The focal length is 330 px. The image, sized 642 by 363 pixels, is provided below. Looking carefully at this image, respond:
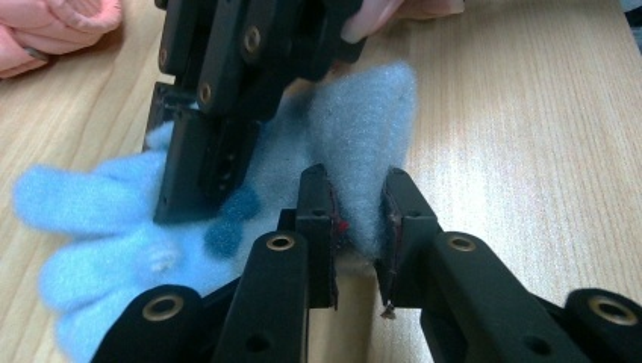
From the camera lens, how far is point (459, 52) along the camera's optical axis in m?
0.154

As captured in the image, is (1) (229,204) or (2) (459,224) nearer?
(1) (229,204)

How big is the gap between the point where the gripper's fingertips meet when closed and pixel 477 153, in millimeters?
57

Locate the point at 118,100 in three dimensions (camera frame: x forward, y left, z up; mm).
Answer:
(155, 96, 38)

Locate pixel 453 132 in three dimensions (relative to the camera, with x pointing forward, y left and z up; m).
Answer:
(0.134, -0.055, 0.020)

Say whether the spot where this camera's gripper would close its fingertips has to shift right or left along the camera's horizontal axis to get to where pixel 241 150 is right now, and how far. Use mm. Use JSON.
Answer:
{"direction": "left", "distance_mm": 33}

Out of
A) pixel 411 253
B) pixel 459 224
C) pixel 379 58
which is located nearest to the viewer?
pixel 411 253

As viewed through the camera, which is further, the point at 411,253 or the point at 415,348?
the point at 415,348

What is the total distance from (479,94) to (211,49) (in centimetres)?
11.5

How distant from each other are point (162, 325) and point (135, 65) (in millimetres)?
155

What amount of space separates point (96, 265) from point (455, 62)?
0.158 meters

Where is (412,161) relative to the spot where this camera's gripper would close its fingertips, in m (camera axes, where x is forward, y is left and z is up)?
(0.017, -0.026, 0.015)

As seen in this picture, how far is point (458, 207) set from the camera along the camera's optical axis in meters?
0.120

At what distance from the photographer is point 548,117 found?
5.30 inches

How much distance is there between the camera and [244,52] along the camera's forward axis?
2.90 inches

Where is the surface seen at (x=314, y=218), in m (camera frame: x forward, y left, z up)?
(0.073, 0.001, -0.008)

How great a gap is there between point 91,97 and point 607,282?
0.223 m

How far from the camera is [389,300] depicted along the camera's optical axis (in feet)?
0.260

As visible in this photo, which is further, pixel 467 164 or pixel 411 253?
pixel 467 164

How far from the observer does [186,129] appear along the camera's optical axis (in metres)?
0.086

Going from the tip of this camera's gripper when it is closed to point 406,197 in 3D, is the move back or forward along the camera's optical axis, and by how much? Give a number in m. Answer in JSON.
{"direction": "back", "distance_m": 0.031}

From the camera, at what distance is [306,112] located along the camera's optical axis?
10.9 cm

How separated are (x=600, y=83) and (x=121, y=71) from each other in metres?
0.222

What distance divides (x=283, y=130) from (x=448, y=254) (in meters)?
0.066

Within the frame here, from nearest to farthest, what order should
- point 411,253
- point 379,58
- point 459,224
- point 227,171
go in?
point 411,253 → point 227,171 → point 459,224 → point 379,58

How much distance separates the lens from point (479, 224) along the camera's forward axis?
0.117m

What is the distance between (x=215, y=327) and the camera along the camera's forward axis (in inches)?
2.43
